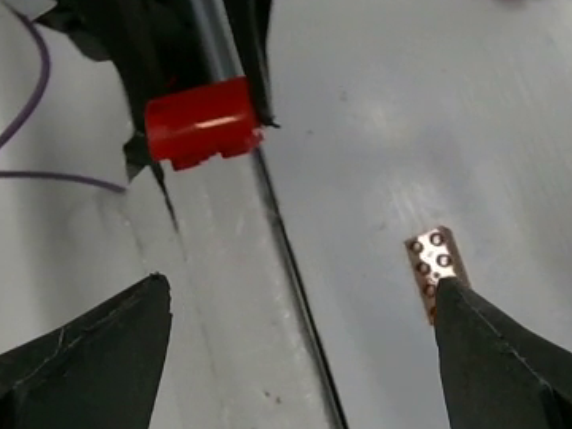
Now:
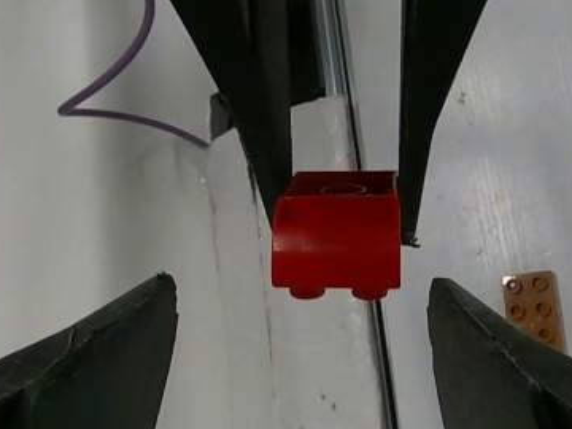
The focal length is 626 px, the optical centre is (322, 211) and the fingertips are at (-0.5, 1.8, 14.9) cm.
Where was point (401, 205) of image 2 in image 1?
[248, 86]
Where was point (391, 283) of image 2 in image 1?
[251, 143]
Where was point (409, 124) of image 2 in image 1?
[235, 29]
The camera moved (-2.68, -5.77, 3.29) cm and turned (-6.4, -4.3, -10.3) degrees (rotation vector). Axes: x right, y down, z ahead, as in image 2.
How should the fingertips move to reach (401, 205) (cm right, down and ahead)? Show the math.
Match in image 1: (248, 86)
Lens distortion: small
Without the rotation = (248, 86) rotated by (6.4, 4.3, 10.3) degrees = (324, 5)
Parallax in y = 5 - 205 = -200 px
Pixels from centre = 5 - 211 = -206 px
Depth = (focal length * move down - pixels from centre * move ahead) / parallax = (626 * (-5.77) - (-206) * 3.29) / (-200) = (-3612.02 - (-677.74)) / (-200) = -2934.28 / (-200) = 14.7 cm
Right of the camera = (x - centre x) * depth / focal length = (401 - 322) * 14.7 / 626 = 1.9 cm
Down from the camera = (y - centre y) * depth / focal length = (205 - 211) * 14.7 / 626 = -0.1 cm
Offset = (right, down, depth) - fingertips = (1.9, -0.1, 14.7) - (-0.5, 1.8, 14.9) = (2.4, -1.9, -0.2) cm
If I closed now, would that point be between the fingertips? maybe
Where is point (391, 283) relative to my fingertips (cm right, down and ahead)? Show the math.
Match in image 1: (251, 143)
Lens distortion: small
Without the rotation = (251, 143) rotated by (6.4, 4.3, 10.3) degrees = (317, 64)
Parallax in y = 64 - 283 = -219 px
Pixels from centre = 64 - 211 = -147 px
Depth = (focal length * move down - pixels from centre * move ahead) / parallax = (626 * (-5.77) - (-147) * 3.29) / (-219) = (-3612.02 - (-483.63)) / (-219) = -3128.39 / (-219) = 14.3 cm
Right of the camera = (x - centre x) * depth / focal length = (391 - 322) * 14.3 / 626 = 1.6 cm
Down from the camera = (y - centre y) * depth / focal length = (283 - 211) * 14.3 / 626 = 1.6 cm
Offset = (right, down, depth) - fingertips = (1.6, 1.6, 14.3) - (-0.5, 1.8, 14.9) = (2.1, -0.2, -0.6) cm
If I closed now, would that point be between the fingertips? maybe
